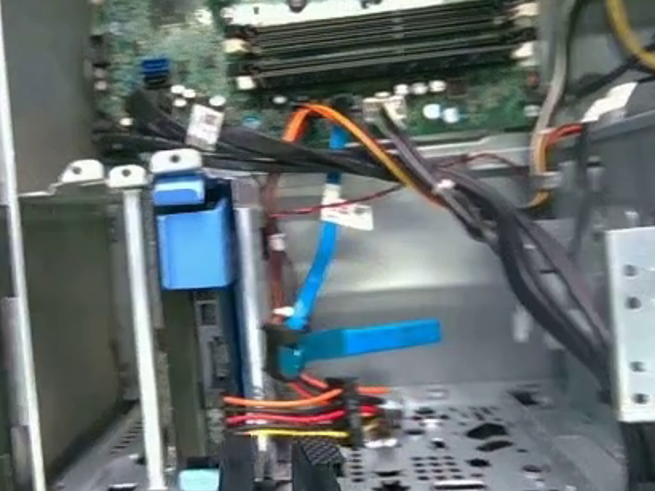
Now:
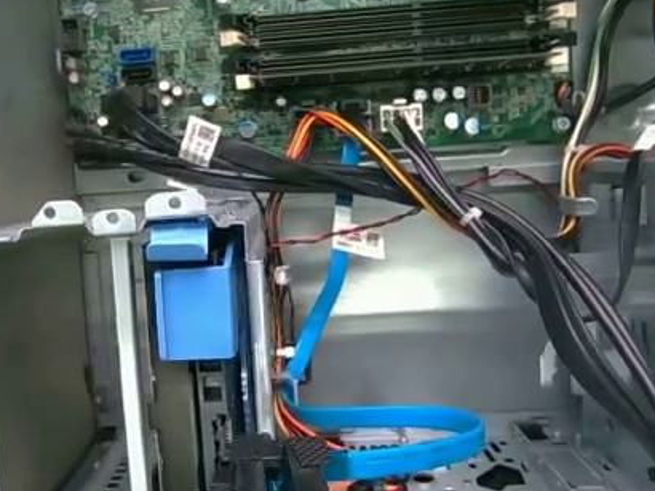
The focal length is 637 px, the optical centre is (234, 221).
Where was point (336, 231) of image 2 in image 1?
[326, 204]
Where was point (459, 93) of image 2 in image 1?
[438, 86]
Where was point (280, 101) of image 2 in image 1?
[278, 99]
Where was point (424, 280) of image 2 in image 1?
[414, 259]
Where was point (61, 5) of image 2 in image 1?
[90, 25]
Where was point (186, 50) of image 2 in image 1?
[196, 59]
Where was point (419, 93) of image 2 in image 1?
[401, 88]
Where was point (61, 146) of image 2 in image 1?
[89, 143]
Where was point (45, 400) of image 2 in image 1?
[75, 357]
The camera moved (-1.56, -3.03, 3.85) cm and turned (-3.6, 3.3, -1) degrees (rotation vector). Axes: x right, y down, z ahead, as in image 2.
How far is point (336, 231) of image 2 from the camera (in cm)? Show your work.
In image 1: (326, 204)
Lens distortion: small
With the camera's turn undone = (326, 204) rotated by (3.6, -3.3, 1) degrees = (290, 165)
Parallax in y = 165 - 231 = -66 px
Pixels from centre = 165 - 221 = -56 px
Depth = (focal length × move down - pixels from centre × move ahead) / parallax = (637 × (-3.03) - (-56) × 3.85) / (-66) = (-1930.11 - (-215.6)) / (-66) = -1714.51 / (-66) = 26.0 cm
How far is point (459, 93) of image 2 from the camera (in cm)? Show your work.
In image 1: (438, 86)
Lens distortion: small
With the camera's turn undone = (438, 86) rotated by (3.6, -3.3, 1) degrees = (404, 49)
Parallax in x = 404 - 459 = -55 px
Pixels from centre = 404 - 234 = 170 px
Depth = (focal length × move right - pixels from centre × move ahead) / parallax = (637 × (-1.56) - 170 × 3.85) / (-55) = (-993.72 - 654.5) / (-55) = -1648.22 / (-55) = 30.0 cm
